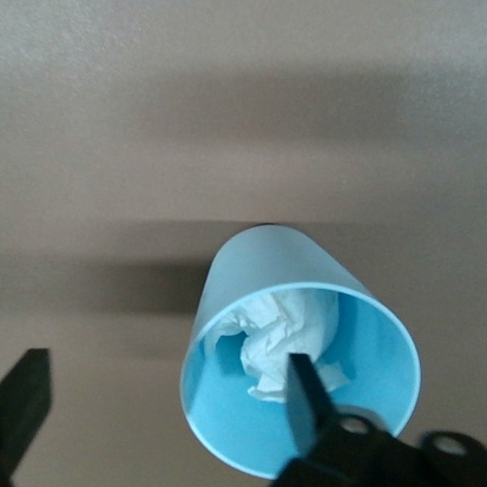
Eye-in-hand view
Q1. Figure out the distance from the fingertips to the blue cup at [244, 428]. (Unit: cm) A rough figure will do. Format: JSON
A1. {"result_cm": 3}

